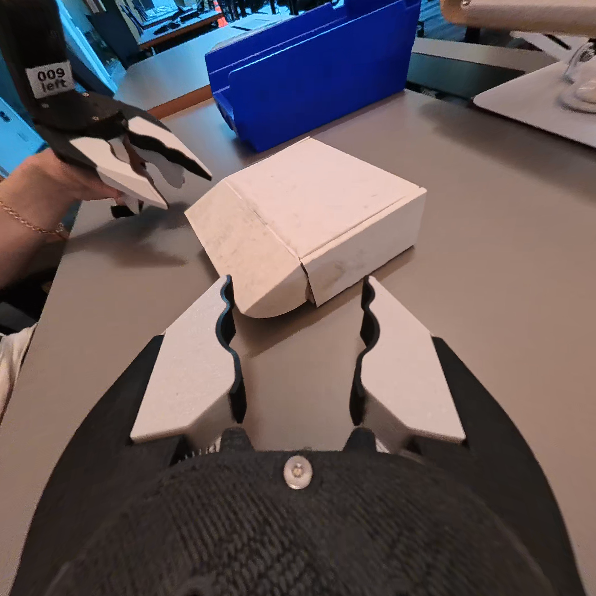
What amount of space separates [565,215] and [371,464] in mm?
267

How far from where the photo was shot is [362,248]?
179mm

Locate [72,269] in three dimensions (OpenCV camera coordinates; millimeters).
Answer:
(-289, -37, 321)

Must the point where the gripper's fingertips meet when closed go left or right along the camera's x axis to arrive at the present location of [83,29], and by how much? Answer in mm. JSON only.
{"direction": "left", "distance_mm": 3865}

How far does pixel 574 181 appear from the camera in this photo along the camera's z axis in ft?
0.71

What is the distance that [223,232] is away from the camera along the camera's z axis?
0.21m

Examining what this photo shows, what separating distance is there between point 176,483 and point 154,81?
1.23 meters

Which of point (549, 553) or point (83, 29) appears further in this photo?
point (83, 29)

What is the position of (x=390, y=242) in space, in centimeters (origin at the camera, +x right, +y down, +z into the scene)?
(7.1, -4.3, 19.2)

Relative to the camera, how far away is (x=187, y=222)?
324 millimetres

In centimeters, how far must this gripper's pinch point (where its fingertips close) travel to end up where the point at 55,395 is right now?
23.5

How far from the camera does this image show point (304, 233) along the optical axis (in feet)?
0.57

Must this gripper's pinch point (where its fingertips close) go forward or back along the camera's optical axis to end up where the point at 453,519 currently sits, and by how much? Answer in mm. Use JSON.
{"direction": "back", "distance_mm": 109}

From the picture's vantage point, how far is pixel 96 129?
24.8 cm

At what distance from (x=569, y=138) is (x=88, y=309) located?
525 mm

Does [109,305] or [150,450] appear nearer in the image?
[150,450]

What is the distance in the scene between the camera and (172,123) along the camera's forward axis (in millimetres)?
600

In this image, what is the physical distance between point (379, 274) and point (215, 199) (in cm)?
16.4

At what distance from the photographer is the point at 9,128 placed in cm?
347.0

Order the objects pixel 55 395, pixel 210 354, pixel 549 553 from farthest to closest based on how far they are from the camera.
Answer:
pixel 55 395, pixel 210 354, pixel 549 553

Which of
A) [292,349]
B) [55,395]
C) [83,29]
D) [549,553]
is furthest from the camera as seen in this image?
[83,29]

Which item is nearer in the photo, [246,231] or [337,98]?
[246,231]

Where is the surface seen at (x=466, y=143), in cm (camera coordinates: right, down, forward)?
(19.1, -17.5, 28.4)

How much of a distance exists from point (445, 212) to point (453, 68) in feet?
1.20

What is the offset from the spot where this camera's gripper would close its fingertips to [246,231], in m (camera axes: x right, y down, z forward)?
(-0.041, -0.038, 0.043)

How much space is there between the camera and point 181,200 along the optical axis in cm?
36.4

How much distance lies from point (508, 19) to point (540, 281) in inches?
9.49
